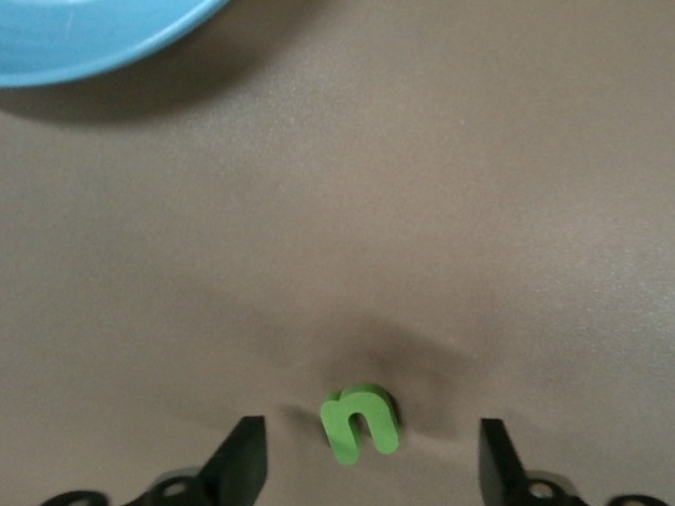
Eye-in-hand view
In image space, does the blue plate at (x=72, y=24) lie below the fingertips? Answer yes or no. No.
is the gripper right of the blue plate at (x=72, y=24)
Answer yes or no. Yes.
